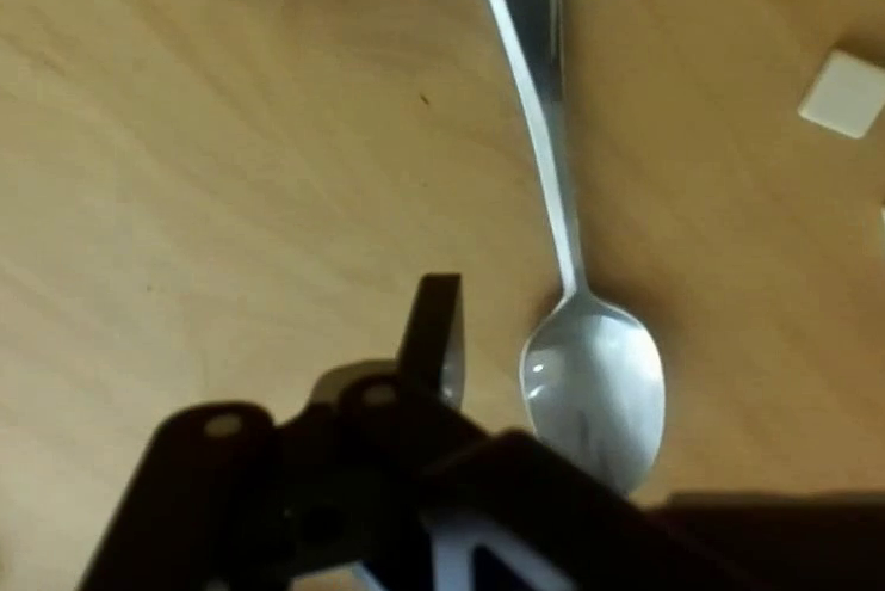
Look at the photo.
If only the right half of the picture were kept, would the blank tile at [848, 96] be cropped out?
No.
If the image were mistakenly rotated a full 360 degrees, which side of centre would the blank tile at [848, 96] land on, left or right?
Right.
